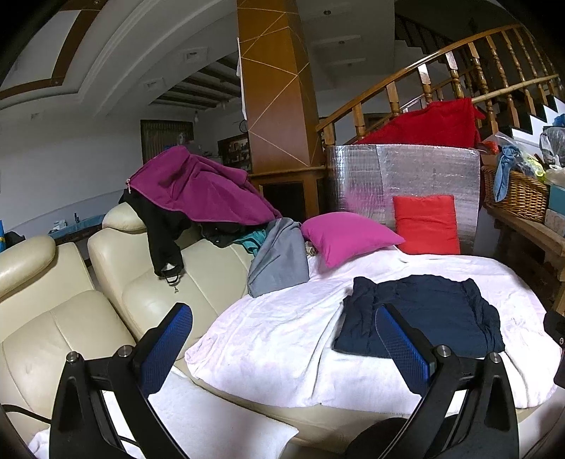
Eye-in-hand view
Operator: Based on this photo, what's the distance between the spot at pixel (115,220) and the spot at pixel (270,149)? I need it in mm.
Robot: Somewhere around 904 mm.
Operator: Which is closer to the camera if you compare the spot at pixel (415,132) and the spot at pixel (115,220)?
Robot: It's the spot at pixel (115,220).
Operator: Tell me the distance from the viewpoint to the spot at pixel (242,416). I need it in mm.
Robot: Looks like 352 mm.
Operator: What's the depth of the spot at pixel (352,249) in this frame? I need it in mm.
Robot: The depth is 824 mm.
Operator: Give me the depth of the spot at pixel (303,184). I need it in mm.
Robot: The spot at pixel (303,184) sits about 1195 mm away.
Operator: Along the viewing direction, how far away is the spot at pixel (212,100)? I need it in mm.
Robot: Roughly 3800 mm from the viewpoint.
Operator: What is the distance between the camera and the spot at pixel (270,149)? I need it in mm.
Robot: That's 1176 mm.
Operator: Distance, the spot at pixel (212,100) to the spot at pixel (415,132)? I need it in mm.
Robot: ~4361 mm
